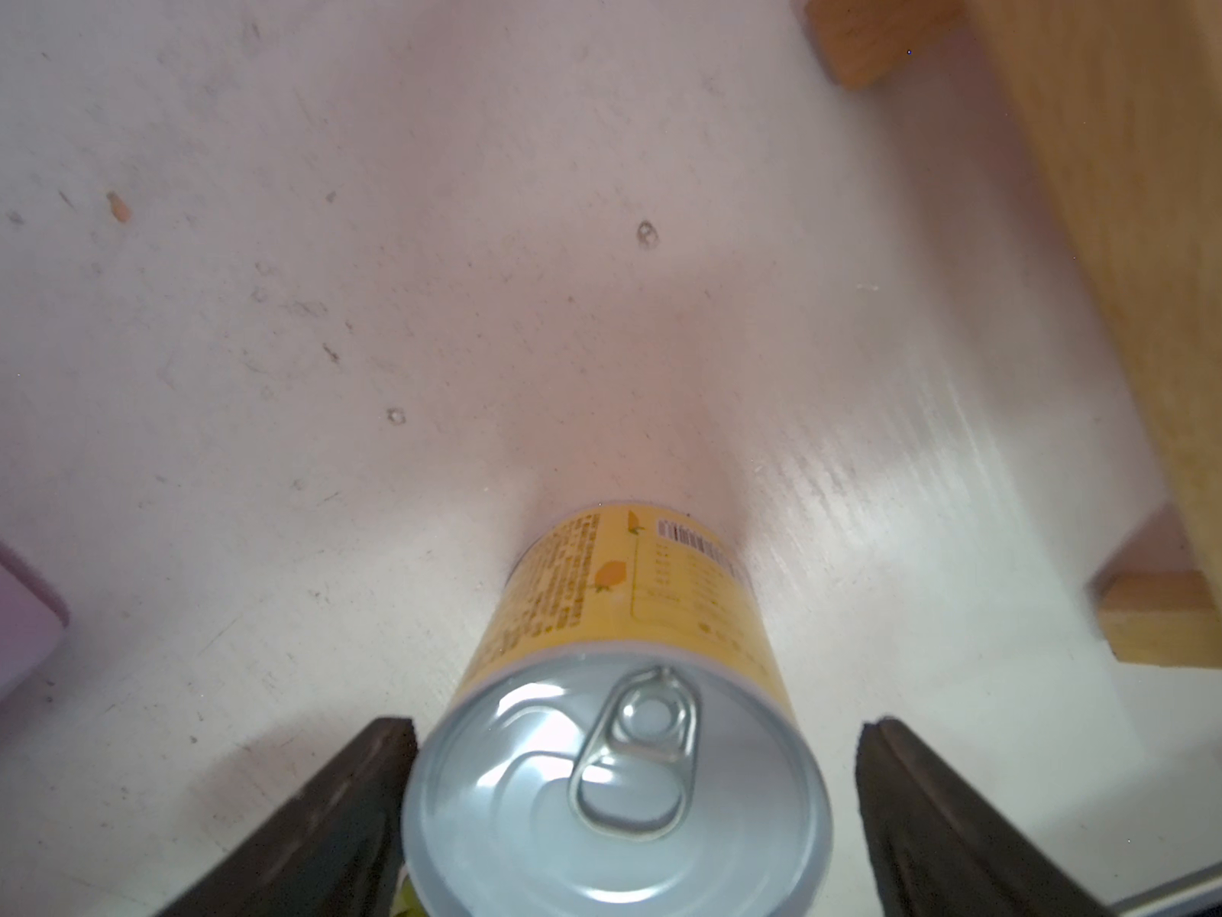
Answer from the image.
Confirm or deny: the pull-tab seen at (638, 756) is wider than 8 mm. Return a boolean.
true

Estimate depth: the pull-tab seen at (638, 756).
From the lens, the pull-tab seen at (638, 756) is about 90 mm away.

